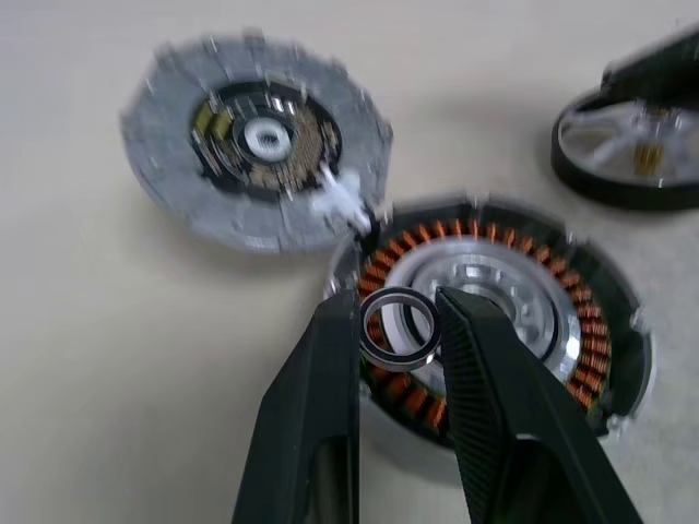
How far would I have to move to get from the spot at <200, 94> to the spot at <255, 240> in a straight line, in mm? Leave out the unit. Answer: 57
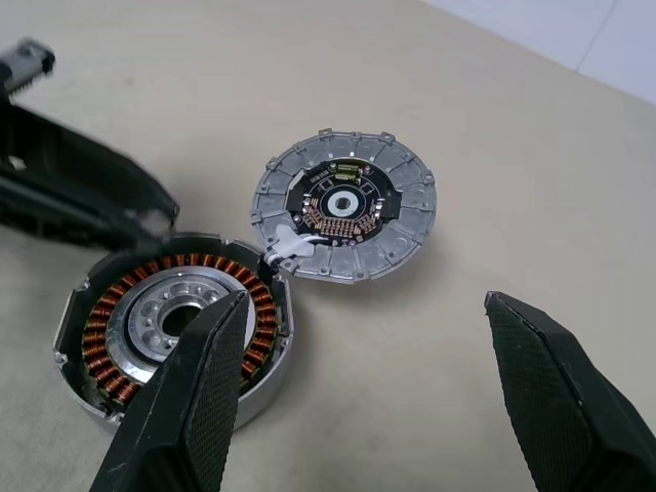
How far would I have to move to get from the spot at <153, 303> to the spot at <92, 409> in a straight line, in mm? Leave out the unit. Answer: 48
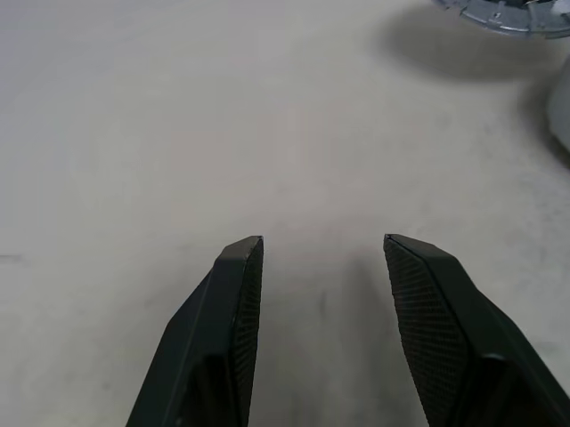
How far would I have to move to get from the spot at <386, 31> to the spot at <402, 28> in a straight line, in mm? Leave out the unit. Answer: 9
